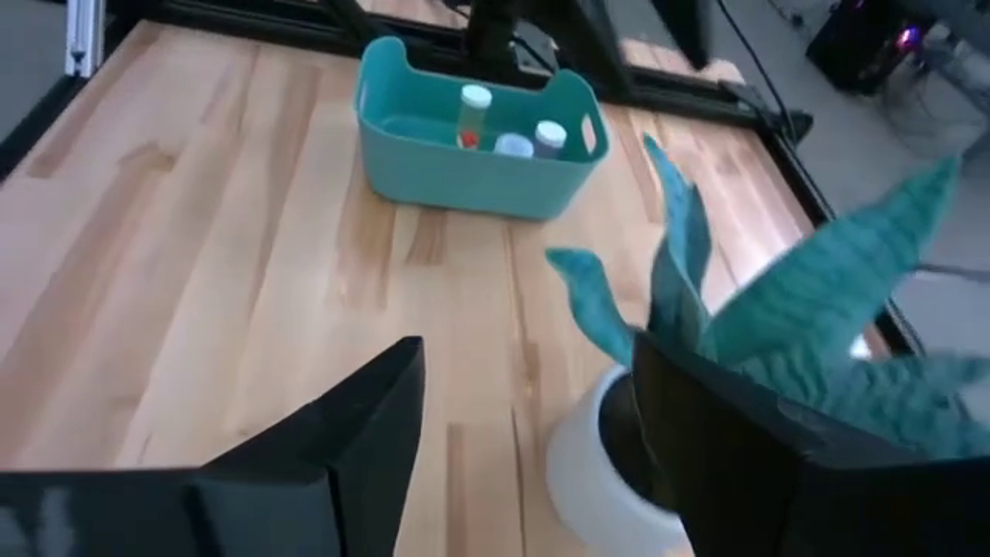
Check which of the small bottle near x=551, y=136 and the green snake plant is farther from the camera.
small bottle

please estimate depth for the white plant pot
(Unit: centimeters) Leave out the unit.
26.7

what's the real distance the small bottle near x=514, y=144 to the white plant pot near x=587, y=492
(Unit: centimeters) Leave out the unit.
26.7

